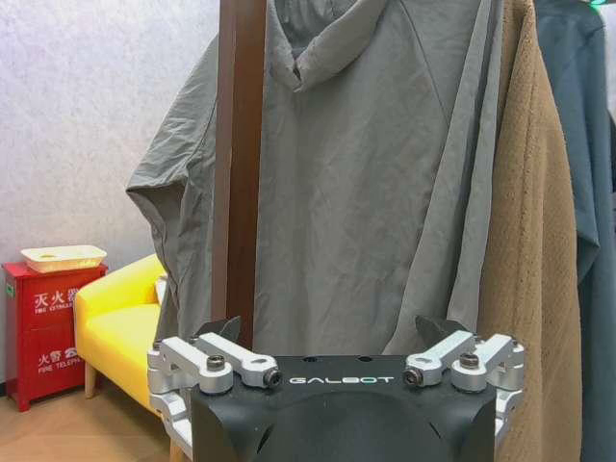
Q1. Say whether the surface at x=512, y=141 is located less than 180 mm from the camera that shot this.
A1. No.

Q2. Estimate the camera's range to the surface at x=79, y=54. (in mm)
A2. About 1602 mm.

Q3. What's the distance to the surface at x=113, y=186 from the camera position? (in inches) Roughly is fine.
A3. 71 in from the camera.

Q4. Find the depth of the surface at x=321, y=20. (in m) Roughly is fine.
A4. It's about 0.38 m away.

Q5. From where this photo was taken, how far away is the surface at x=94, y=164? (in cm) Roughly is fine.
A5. Estimated at 172 cm.

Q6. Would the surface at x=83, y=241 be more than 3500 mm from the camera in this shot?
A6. No.

